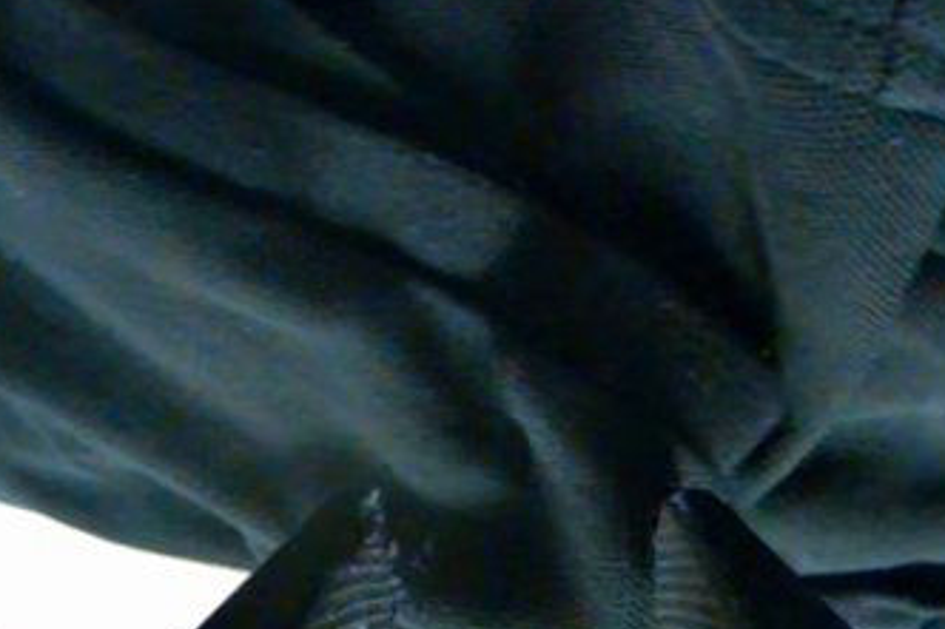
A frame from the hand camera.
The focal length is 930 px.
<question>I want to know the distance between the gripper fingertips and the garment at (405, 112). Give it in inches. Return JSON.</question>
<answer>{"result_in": 2.3}</answer>
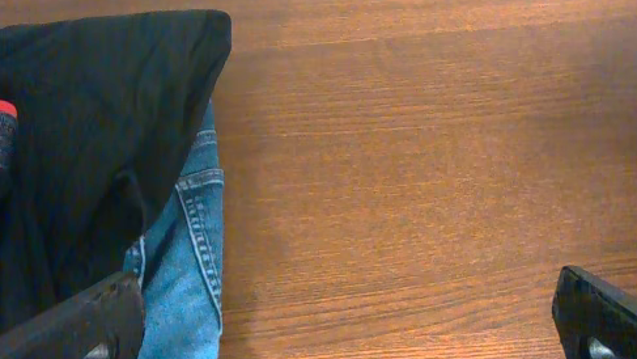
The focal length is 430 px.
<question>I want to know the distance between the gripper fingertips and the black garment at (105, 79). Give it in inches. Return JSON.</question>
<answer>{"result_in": 11.4}</answer>
